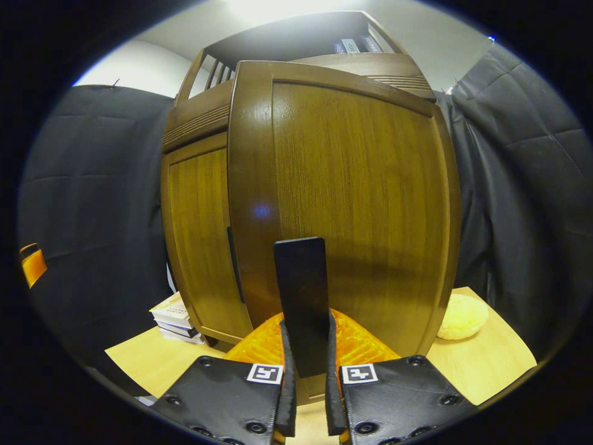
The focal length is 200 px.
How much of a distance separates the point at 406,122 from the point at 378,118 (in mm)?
38

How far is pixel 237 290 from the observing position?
0.990ft

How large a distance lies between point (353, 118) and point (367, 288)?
194mm

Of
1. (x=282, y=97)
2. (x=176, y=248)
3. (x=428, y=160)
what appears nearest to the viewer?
(x=282, y=97)

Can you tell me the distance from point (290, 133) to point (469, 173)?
1.105 m

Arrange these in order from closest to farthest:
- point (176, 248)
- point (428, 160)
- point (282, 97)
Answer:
point (282, 97) → point (428, 160) → point (176, 248)

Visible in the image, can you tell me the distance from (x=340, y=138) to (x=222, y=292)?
12.58 inches

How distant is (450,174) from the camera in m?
0.184

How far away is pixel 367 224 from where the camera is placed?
0.579ft

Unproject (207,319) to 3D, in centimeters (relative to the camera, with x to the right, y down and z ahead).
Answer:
(-19.4, 23.1, 34.7)

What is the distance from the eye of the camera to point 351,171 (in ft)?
0.553

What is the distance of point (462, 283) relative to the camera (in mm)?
740

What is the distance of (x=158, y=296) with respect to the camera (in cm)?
78.9

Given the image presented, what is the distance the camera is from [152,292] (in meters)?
0.769

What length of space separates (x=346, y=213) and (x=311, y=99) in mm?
128

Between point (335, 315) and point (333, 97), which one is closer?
point (335, 315)

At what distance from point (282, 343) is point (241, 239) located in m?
0.083

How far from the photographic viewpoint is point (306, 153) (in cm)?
15.9

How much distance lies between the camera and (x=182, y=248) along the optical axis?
33.0 cm

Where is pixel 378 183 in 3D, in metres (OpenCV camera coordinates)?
(0.077, -0.042, 0.174)

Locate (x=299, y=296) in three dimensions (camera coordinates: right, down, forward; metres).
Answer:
(0.002, 0.051, 0.112)

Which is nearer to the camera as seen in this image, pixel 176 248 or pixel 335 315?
pixel 335 315

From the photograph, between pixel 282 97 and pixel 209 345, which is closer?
pixel 282 97
